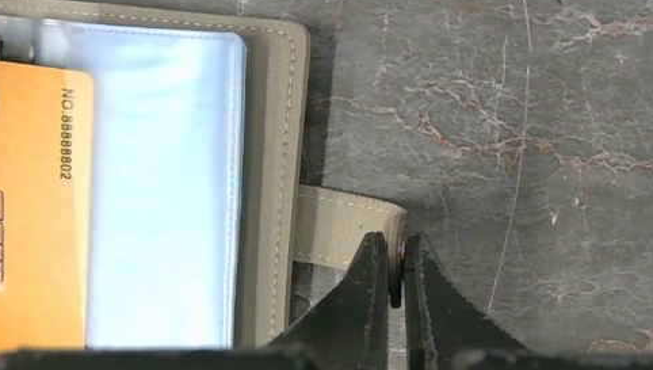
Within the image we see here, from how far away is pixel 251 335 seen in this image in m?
0.171

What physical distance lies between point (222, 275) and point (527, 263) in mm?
83

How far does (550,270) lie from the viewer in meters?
0.154

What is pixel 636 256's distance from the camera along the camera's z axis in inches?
5.84

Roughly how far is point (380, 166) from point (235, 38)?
5.0 cm

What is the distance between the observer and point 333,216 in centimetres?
16.3

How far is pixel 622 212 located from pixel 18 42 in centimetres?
16.8

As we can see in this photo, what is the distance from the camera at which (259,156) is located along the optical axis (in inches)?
6.37

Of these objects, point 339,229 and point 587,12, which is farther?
point 339,229

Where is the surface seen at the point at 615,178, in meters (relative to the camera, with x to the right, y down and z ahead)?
(0.077, -0.002, 0.147)

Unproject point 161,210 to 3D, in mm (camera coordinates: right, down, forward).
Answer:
(-43, 7, 162)

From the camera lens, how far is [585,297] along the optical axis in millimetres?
153

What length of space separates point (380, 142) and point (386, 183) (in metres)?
0.011

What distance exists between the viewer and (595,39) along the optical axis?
0.469ft

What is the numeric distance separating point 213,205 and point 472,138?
0.233ft

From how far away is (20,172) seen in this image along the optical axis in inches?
6.50

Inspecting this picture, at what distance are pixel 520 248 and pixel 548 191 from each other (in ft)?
0.057

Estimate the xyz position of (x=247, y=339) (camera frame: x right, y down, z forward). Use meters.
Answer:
(-0.022, 0.044, 0.171)

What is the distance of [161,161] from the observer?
6.29 inches
